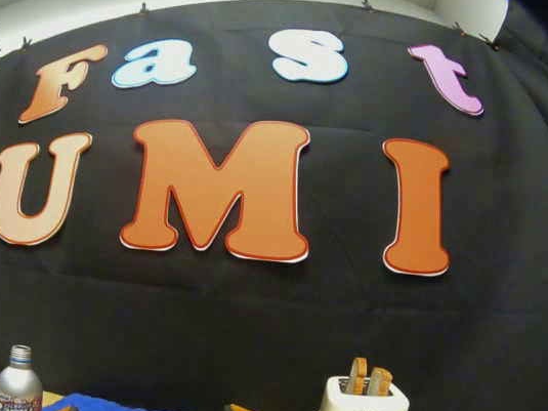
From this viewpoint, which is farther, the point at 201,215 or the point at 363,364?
the point at 201,215

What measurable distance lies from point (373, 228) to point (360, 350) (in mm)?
250

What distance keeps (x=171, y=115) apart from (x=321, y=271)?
494mm

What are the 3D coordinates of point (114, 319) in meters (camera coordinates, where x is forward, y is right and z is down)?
(0.538, -0.301, 0.248)

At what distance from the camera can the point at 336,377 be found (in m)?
0.517

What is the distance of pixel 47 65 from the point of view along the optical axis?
85.9 cm

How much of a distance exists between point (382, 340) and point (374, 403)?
0.688ft

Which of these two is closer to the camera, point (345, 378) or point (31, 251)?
point (345, 378)

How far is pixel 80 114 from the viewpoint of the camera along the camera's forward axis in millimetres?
727

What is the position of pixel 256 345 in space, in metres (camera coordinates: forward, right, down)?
(0.544, -0.018, 0.282)

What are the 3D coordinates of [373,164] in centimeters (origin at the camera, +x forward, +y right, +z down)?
(63.7, 20.4, -9.7)

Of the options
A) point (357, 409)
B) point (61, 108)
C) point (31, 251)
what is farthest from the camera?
point (61, 108)

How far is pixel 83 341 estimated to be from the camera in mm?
514

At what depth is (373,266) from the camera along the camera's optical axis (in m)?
0.580

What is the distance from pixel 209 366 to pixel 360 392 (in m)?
0.288

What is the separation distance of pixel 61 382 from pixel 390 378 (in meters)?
0.639

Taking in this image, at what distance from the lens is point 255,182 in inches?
24.67

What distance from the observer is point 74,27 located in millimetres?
1017

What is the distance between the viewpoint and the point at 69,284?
0.550 m

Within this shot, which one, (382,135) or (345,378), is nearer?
(345,378)

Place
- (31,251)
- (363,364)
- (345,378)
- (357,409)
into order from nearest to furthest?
(357,409) < (363,364) < (345,378) < (31,251)

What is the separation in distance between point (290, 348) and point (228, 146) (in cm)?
45.7

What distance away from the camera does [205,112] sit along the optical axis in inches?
27.71
